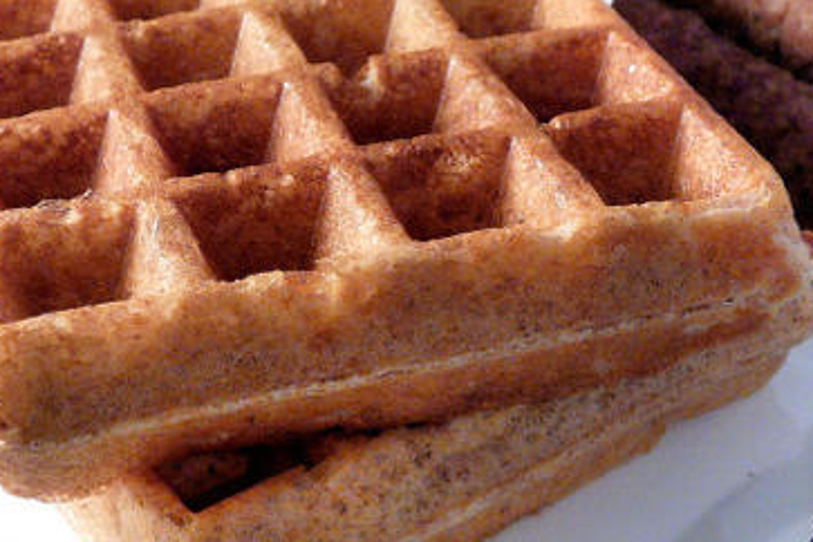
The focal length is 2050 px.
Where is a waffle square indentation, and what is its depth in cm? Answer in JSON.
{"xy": [256, 220], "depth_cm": 26.0}
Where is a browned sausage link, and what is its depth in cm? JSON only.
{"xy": [805, 142], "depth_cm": 30.7}
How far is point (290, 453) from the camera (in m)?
0.26
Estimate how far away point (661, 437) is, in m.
0.29
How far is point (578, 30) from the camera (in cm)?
29.3
